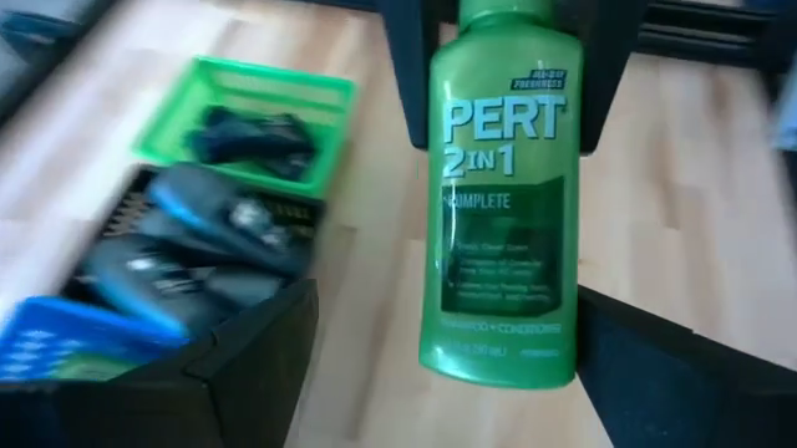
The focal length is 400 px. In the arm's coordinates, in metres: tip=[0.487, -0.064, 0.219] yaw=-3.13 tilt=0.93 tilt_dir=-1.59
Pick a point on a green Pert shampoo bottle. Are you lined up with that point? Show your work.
Green Pert shampoo bottle: pixel (504, 88)
Spot straight below the gripper: (439, 298)
Gap right in the picture: about 0.010 m
Gap up in the picture: about 0.027 m
Picture right, in the arm's axes = (cos(yaw), sin(yaw)) = (cos(-3.13), sin(-3.13)) = (-1.000, -0.012)
Picture up, in the arm's axes = (-sin(yaw), cos(yaw)) = (0.012, -1.000)
Move = gap right * picture right + gap up * picture up = 0.010 * (-1.000, -0.012) + 0.027 * (0.012, -1.000) = (-0.010, -0.027) m
Goal = tip + move = (0.487, -0.064) + (-0.010, -0.027) = (0.477, -0.091) m
Distance to move = sqrt((-0.010)^2 + (-0.027)^2) = 0.029 m
Lined up (within 0.02 m)? 0.029 >= 0.02, so no
